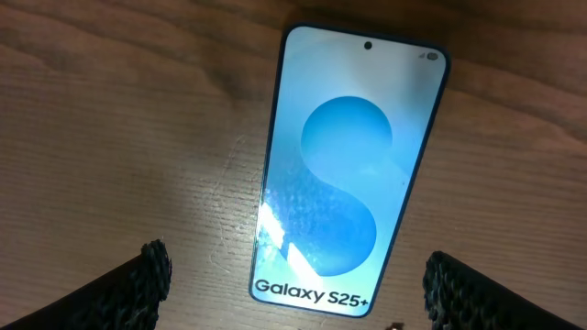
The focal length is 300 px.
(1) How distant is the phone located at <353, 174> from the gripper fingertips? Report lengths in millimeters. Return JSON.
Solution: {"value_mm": 67}
